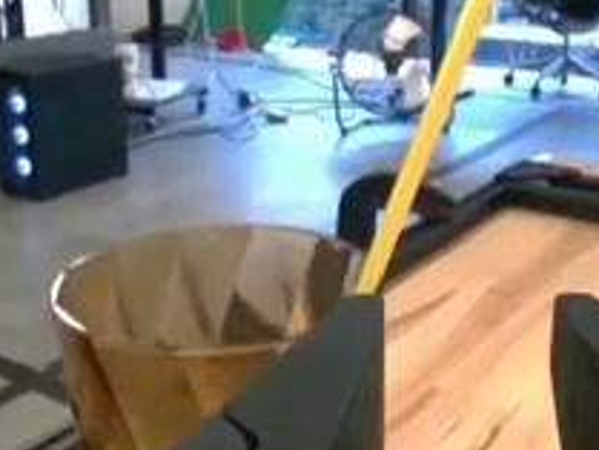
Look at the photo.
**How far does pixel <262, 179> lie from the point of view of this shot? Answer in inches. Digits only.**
153.8

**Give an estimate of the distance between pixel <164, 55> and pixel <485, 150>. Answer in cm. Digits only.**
224.7

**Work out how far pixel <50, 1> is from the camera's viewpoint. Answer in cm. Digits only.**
428.4

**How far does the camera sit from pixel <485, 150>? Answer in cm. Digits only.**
404.4

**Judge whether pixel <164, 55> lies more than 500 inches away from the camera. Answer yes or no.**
No

